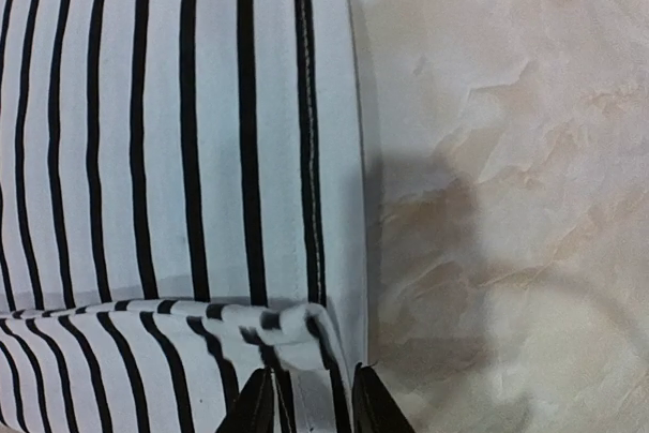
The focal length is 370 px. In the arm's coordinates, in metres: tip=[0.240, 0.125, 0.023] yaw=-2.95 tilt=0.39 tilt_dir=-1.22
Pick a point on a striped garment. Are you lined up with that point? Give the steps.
Striped garment: pixel (162, 169)
Going straight down, the gripper lands at: (314, 365)
Error right in the image: about -0.045 m
Error up in the image: about 0.061 m
Image right, in the arm's axes = (cos(yaw), sin(yaw)) = (cos(-2.95), sin(-2.95)) = (-0.982, -0.190)
Image up, in the arm's axes = (-sin(yaw), cos(yaw)) = (0.190, -0.982)
Move = error right * image right + error up * image up = -0.045 * (-0.982, -0.190) + 0.061 * (0.190, -0.982) = (0.056, -0.051) m
Target = tip + move = (0.240, 0.125) + (0.056, -0.051) = (0.296, 0.074) m
Distance to move = sqrt(0.056^2 + (-0.051)^2) = 0.076 m
Lined up (within 0.02 m)? 0.076 >= 0.02, so no
